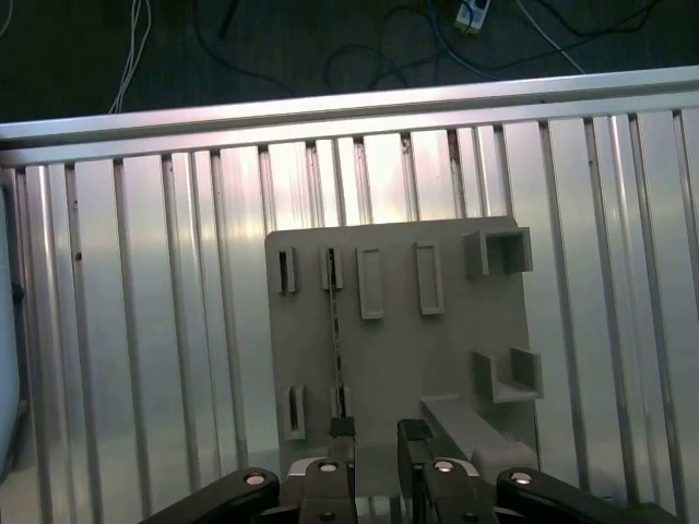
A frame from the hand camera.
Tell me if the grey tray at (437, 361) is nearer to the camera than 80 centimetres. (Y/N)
Y

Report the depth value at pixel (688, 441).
35.7 centimetres

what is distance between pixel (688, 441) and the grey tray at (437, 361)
22.4 centimetres

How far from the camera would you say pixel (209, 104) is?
119.3 centimetres

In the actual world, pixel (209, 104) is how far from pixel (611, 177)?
109.4 centimetres

